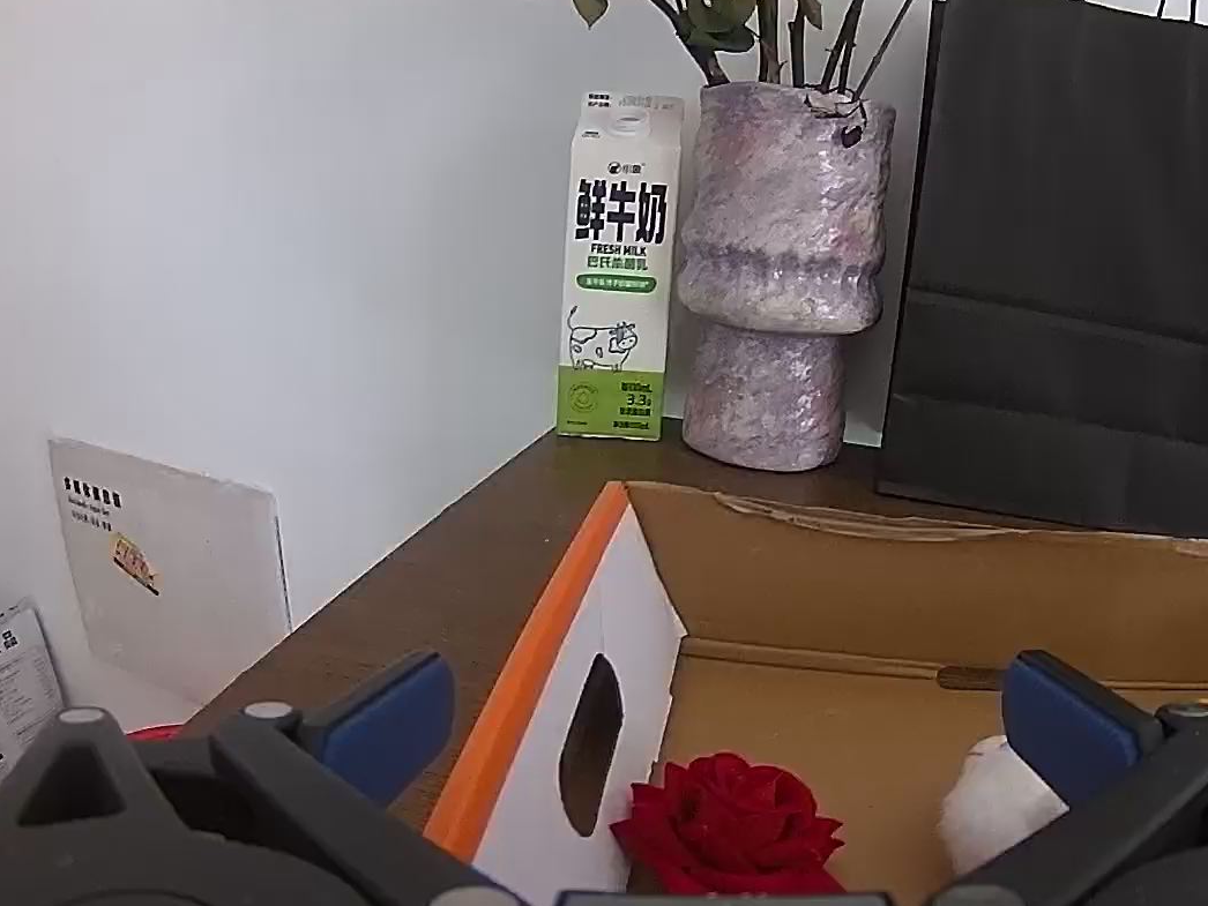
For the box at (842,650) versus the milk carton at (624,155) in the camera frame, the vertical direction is down.
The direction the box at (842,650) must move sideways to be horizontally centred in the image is left.
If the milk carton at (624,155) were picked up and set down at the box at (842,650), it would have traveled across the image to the right.
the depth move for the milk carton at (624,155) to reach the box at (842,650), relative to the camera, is closer
